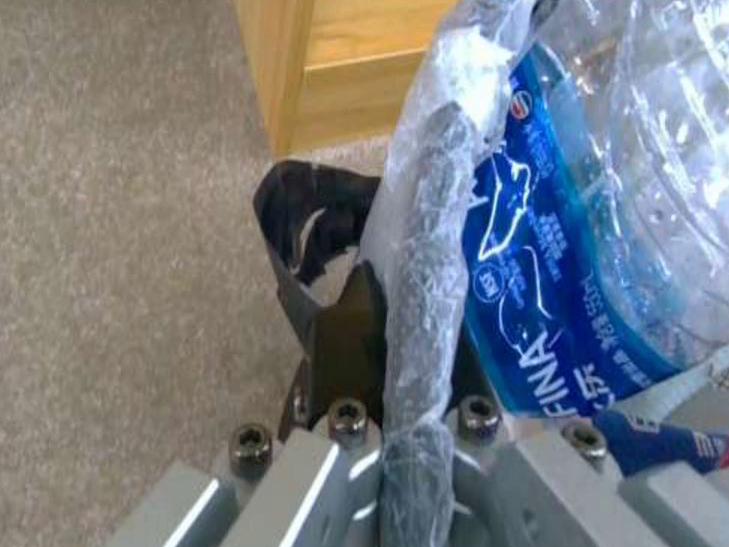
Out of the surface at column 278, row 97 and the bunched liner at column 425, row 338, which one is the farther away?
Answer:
the surface at column 278, row 97
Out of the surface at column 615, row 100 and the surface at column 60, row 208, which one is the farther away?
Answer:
the surface at column 60, row 208
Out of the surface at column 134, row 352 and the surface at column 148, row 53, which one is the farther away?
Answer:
the surface at column 148, row 53
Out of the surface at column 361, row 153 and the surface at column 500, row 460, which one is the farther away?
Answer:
the surface at column 361, row 153
